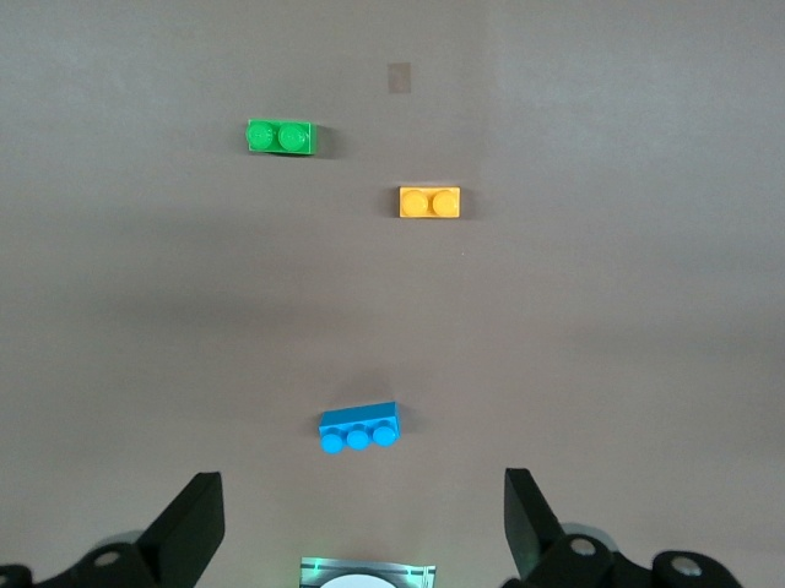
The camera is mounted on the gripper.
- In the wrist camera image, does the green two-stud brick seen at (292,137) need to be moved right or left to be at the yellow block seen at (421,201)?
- right
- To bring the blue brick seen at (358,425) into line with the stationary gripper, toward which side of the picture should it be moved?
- right
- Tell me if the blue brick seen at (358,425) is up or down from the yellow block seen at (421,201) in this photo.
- down
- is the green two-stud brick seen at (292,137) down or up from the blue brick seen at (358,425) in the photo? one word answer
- up
